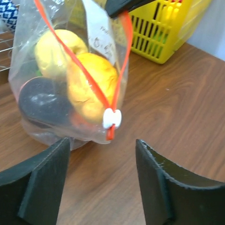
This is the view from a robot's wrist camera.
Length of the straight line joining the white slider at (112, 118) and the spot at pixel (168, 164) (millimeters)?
Approximately 58 millimeters.
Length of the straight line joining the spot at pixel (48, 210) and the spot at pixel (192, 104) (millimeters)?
Approximately 426 millimeters.
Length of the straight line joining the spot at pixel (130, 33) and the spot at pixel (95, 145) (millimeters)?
Approximately 220 millimeters.
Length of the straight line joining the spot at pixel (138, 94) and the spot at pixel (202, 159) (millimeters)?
Approximately 201 millimeters.
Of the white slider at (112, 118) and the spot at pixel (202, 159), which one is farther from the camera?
The farther one is the spot at pixel (202, 159).
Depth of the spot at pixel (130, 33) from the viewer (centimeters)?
18.3 centimeters.
